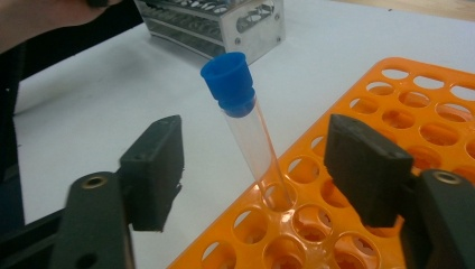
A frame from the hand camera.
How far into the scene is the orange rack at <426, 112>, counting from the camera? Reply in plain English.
It's about 15.1 cm away.
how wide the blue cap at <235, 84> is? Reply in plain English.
Maybe 1.5 cm.
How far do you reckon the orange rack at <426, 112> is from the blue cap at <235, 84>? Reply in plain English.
They're about 13.9 cm apart.
